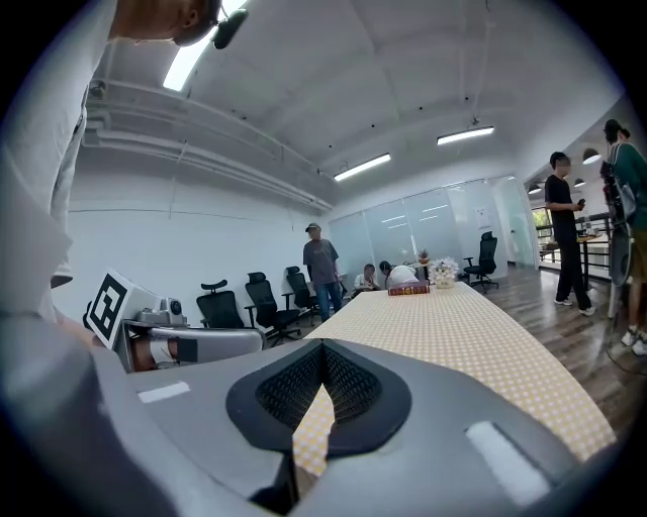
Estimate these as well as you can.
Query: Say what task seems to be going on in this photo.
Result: Testing or demonstrating a hand-held gripper
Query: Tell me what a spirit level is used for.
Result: A spirit level is used to check whether a surface is horizontal or vertical.
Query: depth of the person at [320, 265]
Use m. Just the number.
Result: 2.17
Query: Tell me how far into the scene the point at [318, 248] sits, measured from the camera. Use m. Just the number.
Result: 2.17
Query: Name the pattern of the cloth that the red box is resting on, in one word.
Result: Checkered
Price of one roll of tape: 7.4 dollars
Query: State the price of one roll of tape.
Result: One roll of tape costs 7.4 dollars.
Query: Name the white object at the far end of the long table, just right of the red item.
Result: A bunch of flowers
